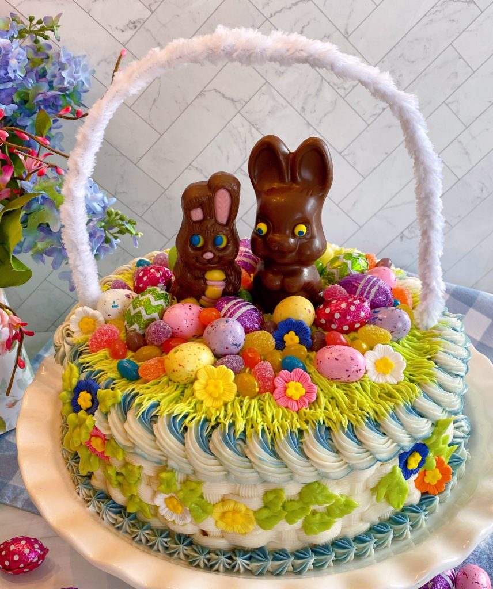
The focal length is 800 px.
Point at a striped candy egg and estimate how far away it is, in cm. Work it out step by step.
Pixel: (368, 289)
Edges: (342, 278), (393, 299)
Size in pixels = sqrt((393 - 342)^2 + (299 - 278)^2) = 55 px
Actual size ≈ 3.6 cm
Distance from the camera = focal length * actual size / size in pixels = 800 * 3.6 / 55 = 52.4 cm
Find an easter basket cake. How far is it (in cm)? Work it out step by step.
Pixel: (260, 357)
Edges: (239, 31), (276, 571)
Size in pixels = sqrt((276 - 239)^2 + (571 - 31)^2) = 541 px
Actual size ≈ 32.9 cm
Distance from the camera = focal length * actual size / size in pixels = 800 * 32.9 / 541 = 48.7 cm
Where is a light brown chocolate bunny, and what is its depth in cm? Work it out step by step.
Pixel: (288, 217)
Edges: (270, 310), (284, 143)
Size in pixels = sqrt((284 - 270)^2 + (310 - 143)^2) = 168 px
Actual size ≈ 10.6 cm
Distance from the camera = focal length * actual size / size in pixels = 800 * 10.6 / 168 = 50.5 cm
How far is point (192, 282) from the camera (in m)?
0.526
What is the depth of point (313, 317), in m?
0.521
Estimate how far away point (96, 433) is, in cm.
48.5
